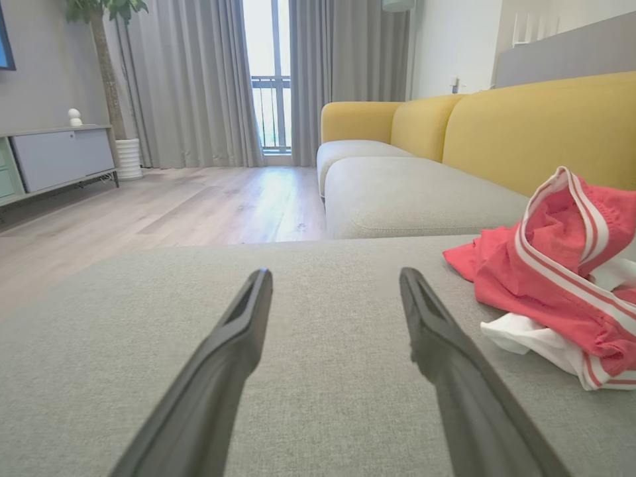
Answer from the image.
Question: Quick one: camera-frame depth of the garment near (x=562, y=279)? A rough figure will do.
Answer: 237 millimeters, roughly.

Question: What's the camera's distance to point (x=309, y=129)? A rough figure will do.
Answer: Around 3712 millimeters.

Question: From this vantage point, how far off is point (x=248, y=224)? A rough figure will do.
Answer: That's 1849 millimeters.

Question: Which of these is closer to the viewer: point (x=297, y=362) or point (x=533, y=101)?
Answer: Should be point (x=297, y=362).

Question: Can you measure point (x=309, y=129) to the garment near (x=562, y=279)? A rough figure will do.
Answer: ~3707 millimeters

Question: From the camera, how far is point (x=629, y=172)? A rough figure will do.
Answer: Close to 653 millimeters.

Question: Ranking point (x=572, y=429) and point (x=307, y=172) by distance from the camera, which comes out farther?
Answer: Point (x=307, y=172) is further.

